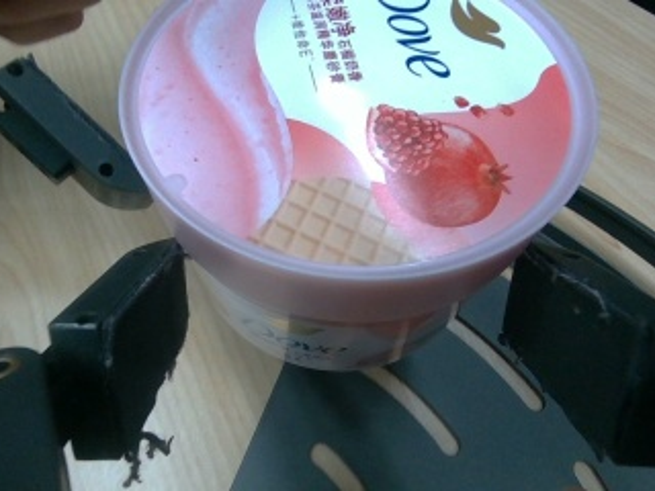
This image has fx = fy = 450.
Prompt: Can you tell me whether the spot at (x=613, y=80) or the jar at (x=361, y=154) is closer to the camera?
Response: The jar at (x=361, y=154).

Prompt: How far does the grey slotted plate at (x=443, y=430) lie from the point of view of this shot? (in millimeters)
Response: 176 mm.

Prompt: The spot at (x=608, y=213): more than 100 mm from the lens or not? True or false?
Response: True.

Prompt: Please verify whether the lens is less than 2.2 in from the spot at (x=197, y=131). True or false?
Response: False.

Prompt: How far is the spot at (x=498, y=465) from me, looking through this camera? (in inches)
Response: 6.6 in.

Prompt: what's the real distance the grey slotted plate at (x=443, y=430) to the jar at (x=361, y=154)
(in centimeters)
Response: 14.3 cm.

